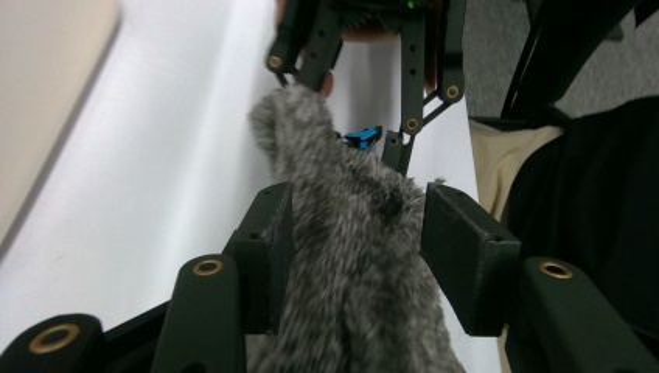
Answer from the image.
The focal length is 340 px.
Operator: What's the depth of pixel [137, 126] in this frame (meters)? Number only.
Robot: 0.238
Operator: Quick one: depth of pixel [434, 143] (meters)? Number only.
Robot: 0.231
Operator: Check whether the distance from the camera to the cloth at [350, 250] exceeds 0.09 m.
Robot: Yes
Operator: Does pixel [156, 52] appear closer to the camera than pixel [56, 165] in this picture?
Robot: No
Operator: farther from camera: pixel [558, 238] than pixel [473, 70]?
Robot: No
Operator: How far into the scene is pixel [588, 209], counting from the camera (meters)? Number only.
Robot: 0.270
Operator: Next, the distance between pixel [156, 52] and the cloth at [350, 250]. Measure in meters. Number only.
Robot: 0.231
